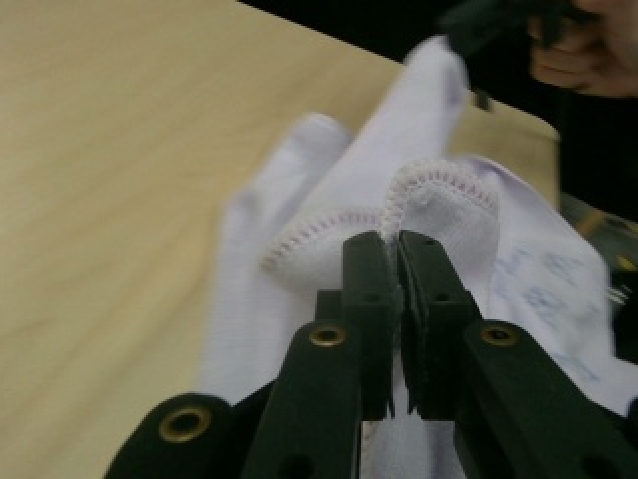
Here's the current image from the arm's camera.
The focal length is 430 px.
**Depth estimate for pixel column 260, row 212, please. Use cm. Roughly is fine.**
26

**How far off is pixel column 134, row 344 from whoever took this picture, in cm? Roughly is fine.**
20

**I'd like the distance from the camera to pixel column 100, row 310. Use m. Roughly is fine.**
0.21

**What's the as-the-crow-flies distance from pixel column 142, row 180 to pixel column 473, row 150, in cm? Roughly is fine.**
28

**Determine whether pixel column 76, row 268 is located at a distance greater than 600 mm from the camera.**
nope

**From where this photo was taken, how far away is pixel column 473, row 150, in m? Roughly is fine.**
0.39

